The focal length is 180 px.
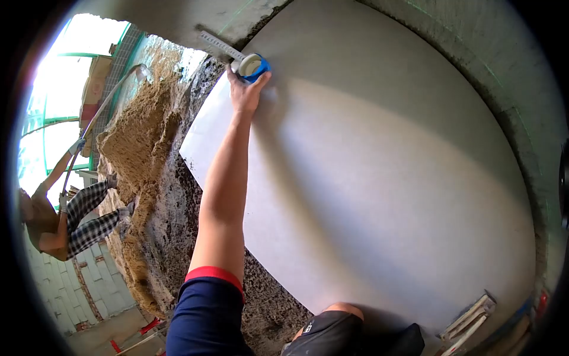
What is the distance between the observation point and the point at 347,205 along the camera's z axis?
0.37 metres

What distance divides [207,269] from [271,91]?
403 millimetres

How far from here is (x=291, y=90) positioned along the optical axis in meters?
0.38

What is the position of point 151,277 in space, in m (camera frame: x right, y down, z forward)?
(-1.385, 0.884, 1.142)

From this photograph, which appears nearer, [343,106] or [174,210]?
[343,106]

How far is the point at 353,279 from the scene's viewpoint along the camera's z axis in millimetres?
386

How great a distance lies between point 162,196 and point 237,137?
818 mm

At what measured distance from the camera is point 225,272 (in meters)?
0.21

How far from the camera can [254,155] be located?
44.8 centimetres

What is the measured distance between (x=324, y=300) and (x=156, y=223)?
109.7 centimetres

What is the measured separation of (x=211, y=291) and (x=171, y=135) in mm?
848

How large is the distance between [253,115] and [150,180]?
863mm

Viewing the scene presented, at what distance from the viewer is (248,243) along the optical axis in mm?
497

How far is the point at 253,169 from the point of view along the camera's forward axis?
0.45 m

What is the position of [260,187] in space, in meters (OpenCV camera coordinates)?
(-0.092, 0.008, 0.451)

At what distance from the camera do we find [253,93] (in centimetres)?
37.7

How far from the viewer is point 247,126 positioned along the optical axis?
1.263 ft

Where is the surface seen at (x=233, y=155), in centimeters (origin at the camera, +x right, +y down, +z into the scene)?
(-12.2, -5.4, 33.1)

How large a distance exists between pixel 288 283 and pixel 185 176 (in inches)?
19.26
